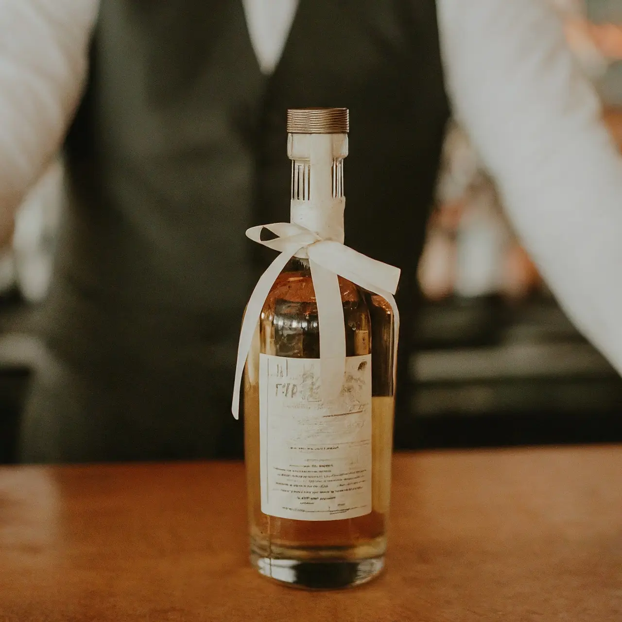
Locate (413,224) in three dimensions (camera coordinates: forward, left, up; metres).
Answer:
(0.96, -0.12, 0.10)

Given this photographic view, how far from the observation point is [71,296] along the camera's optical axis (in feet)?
3.20

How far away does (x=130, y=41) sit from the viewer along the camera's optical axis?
2.92 feet

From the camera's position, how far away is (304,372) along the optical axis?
0.50 metres

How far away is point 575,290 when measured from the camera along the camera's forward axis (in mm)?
729

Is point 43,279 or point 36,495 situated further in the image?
point 43,279

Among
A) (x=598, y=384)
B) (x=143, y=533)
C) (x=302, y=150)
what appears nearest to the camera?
(x=302, y=150)

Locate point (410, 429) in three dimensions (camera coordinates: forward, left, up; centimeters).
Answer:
(101, -12, -15)

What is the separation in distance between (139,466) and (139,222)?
0.98ft

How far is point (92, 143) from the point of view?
944mm

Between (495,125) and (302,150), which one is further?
(495,125)

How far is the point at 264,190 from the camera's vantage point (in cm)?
90

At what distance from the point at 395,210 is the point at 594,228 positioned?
27 cm

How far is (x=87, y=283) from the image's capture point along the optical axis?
96 centimetres

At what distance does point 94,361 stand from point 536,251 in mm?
519

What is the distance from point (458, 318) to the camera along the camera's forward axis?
2.48 metres

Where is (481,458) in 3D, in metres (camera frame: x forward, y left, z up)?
(0.80, -0.17, -0.14)

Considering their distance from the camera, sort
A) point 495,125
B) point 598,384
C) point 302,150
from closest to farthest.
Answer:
point 302,150 < point 495,125 < point 598,384

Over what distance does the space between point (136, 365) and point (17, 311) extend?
1528mm

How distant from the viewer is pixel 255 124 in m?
0.89

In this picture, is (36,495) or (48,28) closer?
(36,495)

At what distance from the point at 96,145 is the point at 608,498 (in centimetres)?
66

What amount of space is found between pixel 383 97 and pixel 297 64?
0.11m
